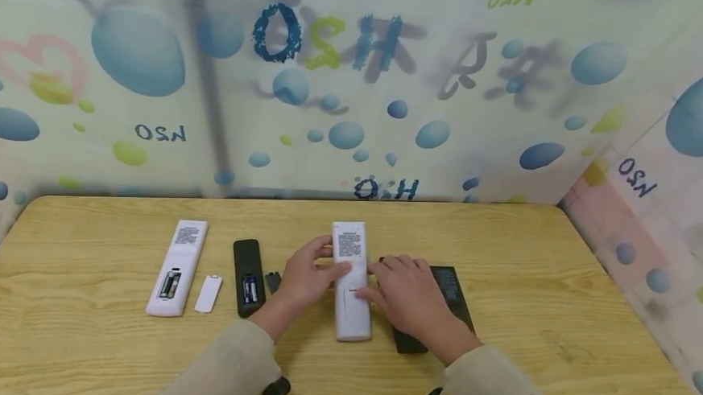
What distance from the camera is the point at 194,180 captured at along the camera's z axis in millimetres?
655

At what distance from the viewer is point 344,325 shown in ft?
1.73

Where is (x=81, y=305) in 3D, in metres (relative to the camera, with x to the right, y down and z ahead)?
(-0.379, 0.169, 0.505)

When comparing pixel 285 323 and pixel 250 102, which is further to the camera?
pixel 250 102

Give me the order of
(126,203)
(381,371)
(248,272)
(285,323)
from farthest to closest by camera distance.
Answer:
(126,203) > (248,272) > (381,371) > (285,323)

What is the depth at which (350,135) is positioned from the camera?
2.076 ft

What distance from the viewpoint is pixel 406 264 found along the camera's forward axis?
0.53 meters

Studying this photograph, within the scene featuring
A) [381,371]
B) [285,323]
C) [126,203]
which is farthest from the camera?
[126,203]

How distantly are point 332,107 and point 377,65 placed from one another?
0.10 meters

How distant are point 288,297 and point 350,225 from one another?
0.16 meters

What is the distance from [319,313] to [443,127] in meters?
0.38

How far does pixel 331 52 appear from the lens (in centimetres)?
51.7

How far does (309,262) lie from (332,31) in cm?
33.9

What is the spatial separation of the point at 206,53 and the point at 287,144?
210 millimetres

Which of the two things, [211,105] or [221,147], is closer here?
[211,105]

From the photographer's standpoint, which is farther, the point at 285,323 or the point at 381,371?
the point at 381,371

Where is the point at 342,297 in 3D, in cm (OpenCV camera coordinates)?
(-1.3, 15.4, 53.5)

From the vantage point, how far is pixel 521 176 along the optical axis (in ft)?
2.39

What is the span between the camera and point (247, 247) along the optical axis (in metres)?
0.61

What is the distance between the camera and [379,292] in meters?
0.52

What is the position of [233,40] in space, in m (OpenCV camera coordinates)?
(-0.154, -0.228, 0.483)

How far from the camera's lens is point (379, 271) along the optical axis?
20.47 inches

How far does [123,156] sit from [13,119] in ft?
0.52
